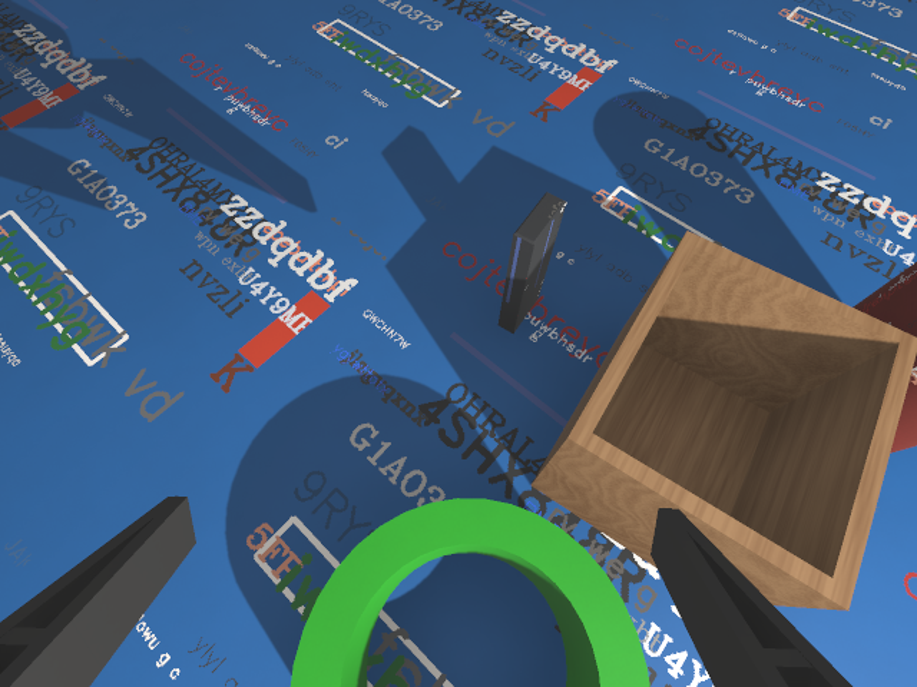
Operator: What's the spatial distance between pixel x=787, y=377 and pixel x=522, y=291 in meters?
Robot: 0.115 m
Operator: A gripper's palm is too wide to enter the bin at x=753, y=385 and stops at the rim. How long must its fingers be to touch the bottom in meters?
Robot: 0.072 m
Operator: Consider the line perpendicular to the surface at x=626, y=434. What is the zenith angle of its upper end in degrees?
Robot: 0°
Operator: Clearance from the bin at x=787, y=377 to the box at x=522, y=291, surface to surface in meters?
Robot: 0.045 m
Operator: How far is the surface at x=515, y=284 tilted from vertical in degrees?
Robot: 0°
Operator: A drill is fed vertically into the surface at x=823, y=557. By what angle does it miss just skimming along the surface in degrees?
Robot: 0°
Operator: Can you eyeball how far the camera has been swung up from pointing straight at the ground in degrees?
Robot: 27°
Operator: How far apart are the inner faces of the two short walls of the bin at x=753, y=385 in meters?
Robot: 0.084 m
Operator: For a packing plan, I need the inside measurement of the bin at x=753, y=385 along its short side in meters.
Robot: 0.070 m
